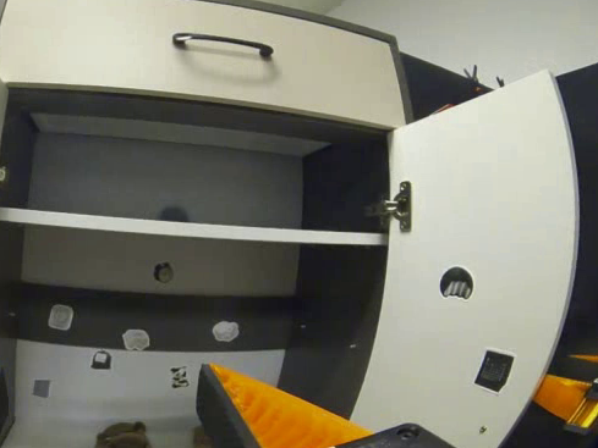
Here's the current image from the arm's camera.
**For this image, is the camera closer to the white shelf at 180,227 or not, when compared with the spot at 365,297? True or false?**
True.

**What's the z-distance of the spot at 135,249 from the camera?**
592 mm.

**The spot at 119,156 or the shoe cabinet at 180,57: which one is farther away from the camera?**
The spot at 119,156.

**From the camera, how far is the spot at 362,366?**
531 mm.

